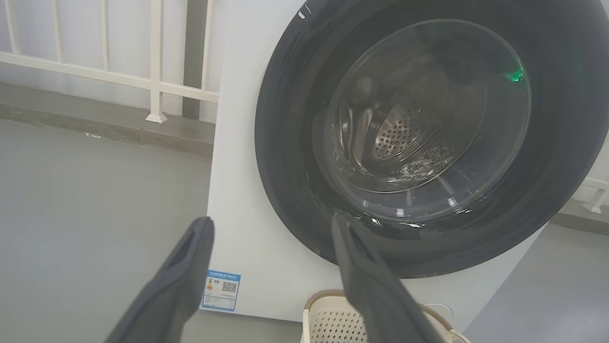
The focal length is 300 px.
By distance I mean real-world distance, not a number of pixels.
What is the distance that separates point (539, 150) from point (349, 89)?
27.5cm

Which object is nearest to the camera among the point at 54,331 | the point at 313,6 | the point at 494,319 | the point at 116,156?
the point at 313,6

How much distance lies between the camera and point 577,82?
1.259ft

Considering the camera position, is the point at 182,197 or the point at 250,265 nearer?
the point at 250,265

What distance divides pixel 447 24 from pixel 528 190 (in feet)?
0.871

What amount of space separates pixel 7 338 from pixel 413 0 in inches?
30.37

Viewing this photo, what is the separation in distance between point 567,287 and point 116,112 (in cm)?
168.0

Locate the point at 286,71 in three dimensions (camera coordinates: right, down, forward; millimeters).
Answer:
(-22, -118, 358)

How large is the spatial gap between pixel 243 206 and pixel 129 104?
0.998 metres

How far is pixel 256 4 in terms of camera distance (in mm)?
344

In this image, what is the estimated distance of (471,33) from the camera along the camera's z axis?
0.386 m

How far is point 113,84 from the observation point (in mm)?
1126

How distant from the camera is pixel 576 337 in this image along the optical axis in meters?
0.815

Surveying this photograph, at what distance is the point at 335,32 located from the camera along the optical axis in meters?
0.347

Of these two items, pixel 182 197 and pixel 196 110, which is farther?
pixel 196 110

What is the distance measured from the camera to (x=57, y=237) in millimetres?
639

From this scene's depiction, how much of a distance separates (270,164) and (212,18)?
83.5 cm

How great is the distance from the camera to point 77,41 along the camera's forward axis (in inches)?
39.04

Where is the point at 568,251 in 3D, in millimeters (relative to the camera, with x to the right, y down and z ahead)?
(993, 302, 1188)

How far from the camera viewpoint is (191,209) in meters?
0.837

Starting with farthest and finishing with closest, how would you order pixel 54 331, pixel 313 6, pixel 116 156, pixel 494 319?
pixel 116 156 → pixel 494 319 → pixel 54 331 → pixel 313 6

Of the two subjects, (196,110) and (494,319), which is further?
(196,110)

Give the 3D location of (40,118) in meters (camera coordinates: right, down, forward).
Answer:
(-0.960, -0.193, 1.005)
